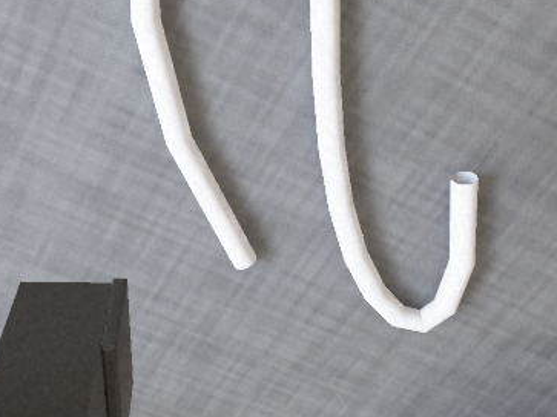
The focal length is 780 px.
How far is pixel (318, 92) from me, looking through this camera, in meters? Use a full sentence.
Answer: In this image, the depth of pixel (318, 92) is roughly 0.188 meters.
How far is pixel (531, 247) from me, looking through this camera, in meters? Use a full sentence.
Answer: In this image, the depth of pixel (531, 247) is roughly 0.226 meters.
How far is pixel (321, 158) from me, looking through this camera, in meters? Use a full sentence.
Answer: In this image, the depth of pixel (321, 158) is roughly 0.199 meters.
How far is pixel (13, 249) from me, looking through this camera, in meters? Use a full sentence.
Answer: In this image, the depth of pixel (13, 249) is roughly 0.212 meters.
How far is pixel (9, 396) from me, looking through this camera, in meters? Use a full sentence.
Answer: In this image, the depth of pixel (9, 396) is roughly 0.085 meters.
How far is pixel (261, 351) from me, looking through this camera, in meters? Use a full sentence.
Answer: In this image, the depth of pixel (261, 351) is roughly 0.240 meters.
